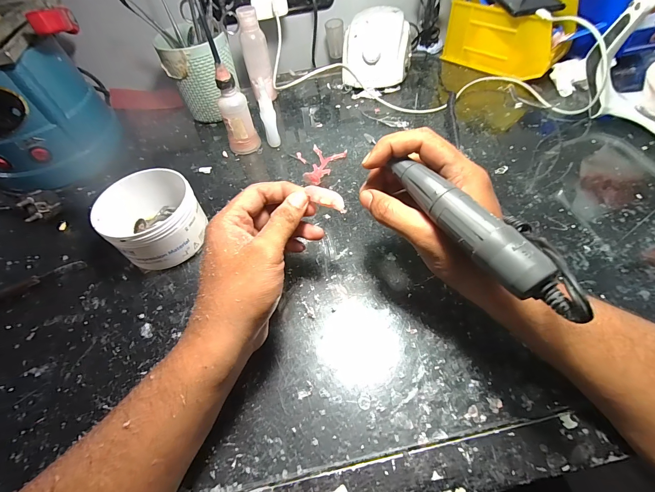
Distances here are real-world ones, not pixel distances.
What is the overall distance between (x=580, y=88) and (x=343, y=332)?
1.628 ft

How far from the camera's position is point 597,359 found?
0.192m

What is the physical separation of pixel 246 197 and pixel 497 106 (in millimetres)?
418

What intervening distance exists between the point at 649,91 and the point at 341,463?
20.58 inches

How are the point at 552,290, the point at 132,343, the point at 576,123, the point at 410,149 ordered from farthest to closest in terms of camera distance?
the point at 576,123 > the point at 132,343 > the point at 410,149 > the point at 552,290

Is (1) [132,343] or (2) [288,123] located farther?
(2) [288,123]

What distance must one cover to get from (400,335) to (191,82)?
422 mm

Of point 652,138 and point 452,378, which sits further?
point 652,138

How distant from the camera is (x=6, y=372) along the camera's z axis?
0.271 metres

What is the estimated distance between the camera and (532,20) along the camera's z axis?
42.8 centimetres

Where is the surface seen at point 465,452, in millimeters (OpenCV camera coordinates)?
(96, 145, 217)

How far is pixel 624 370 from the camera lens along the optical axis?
0.612 feet

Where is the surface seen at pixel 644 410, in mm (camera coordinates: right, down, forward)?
(188, 98, 184)

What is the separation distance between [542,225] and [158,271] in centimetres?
40.5

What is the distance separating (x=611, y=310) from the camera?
0.200 meters

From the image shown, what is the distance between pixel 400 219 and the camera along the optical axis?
221mm

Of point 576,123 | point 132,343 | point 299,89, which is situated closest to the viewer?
point 132,343

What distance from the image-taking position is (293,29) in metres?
0.542

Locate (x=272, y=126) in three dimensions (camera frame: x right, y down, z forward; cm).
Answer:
(-7.4, -16.1, 41.7)

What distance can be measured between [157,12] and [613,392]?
70.1 centimetres

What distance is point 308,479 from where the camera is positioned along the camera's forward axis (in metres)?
0.215

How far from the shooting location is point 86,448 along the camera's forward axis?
0.172 m
